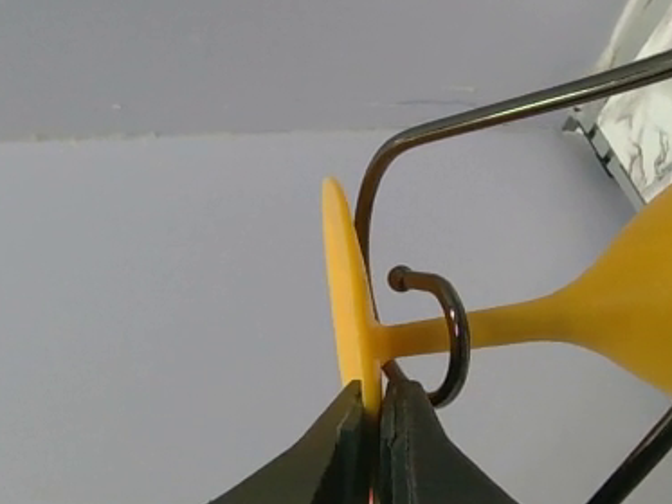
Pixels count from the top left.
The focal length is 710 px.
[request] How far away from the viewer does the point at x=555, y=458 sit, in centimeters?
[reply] 41.7
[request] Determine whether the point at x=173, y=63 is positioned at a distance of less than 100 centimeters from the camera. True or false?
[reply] True.
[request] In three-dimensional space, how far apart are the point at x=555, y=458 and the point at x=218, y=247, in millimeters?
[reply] 253
